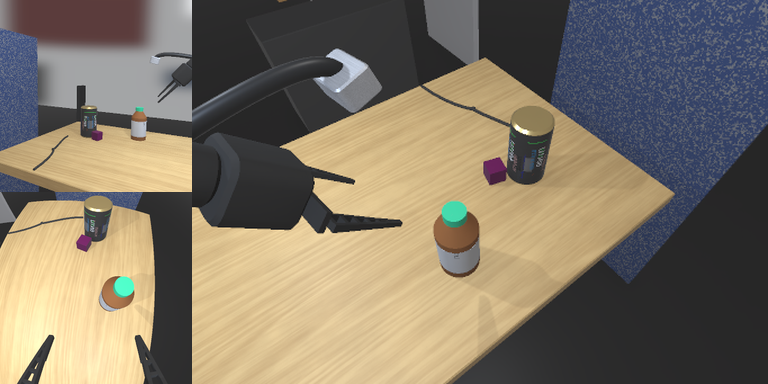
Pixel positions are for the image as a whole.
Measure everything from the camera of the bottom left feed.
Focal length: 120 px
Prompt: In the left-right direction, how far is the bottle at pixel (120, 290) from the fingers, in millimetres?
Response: Right 35mm.

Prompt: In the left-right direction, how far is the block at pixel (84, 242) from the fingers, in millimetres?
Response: Left 40mm.

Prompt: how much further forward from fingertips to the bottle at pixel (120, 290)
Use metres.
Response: 0.07m.

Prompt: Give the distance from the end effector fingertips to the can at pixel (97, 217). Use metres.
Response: 0.24m.

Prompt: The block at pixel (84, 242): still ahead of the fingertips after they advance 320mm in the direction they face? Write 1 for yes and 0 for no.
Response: 0

